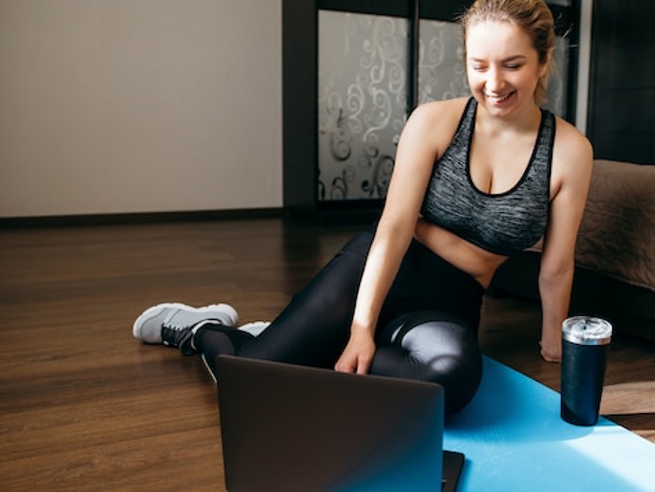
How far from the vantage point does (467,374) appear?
49.5 inches

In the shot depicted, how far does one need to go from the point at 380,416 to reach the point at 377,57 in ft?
11.3

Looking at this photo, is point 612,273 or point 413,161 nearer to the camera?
point 413,161

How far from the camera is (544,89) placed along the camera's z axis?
143cm

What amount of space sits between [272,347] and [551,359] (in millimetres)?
757

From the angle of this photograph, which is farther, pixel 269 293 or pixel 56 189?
pixel 56 189

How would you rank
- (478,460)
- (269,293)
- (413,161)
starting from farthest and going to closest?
(269,293) > (413,161) > (478,460)

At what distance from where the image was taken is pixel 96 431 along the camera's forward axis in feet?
4.34

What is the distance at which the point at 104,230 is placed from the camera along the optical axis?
3853 mm

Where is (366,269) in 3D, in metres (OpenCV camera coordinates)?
(0.08, 0.05, 1.33)

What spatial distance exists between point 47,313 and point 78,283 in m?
0.43

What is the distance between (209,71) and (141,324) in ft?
9.05

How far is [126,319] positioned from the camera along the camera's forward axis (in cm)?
209

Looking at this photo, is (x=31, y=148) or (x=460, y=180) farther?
(x=31, y=148)

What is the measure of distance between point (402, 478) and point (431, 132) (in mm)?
751

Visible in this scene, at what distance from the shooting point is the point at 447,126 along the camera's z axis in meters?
1.43

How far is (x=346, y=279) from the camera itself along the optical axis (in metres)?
1.40

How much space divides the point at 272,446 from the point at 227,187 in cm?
353

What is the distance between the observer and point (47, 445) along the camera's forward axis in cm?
127

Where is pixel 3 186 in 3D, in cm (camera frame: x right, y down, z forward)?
(-187, -34, 389)

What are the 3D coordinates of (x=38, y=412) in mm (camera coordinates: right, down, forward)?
(-609, 350, 1420)

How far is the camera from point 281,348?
1337mm

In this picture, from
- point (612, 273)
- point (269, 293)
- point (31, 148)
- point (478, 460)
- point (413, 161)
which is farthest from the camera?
point (31, 148)
